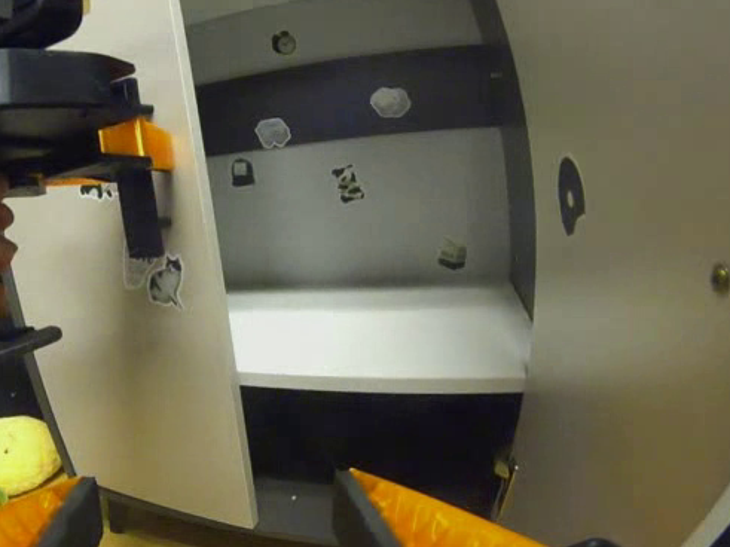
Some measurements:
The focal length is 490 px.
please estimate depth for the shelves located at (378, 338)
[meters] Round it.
0.46
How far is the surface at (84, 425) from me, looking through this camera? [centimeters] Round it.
42
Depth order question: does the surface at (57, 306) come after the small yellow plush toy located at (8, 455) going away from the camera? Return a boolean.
False
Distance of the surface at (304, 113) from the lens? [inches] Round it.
23
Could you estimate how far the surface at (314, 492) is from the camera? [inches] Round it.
19
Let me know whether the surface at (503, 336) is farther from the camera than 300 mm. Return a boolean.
True
